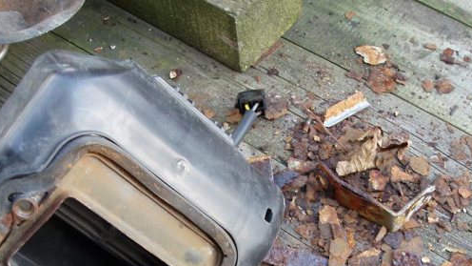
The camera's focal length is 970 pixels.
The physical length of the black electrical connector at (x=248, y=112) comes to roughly 5.1cm.
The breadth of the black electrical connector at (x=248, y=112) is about 2.2cm.
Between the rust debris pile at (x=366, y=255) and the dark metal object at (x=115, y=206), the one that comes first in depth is the dark metal object.
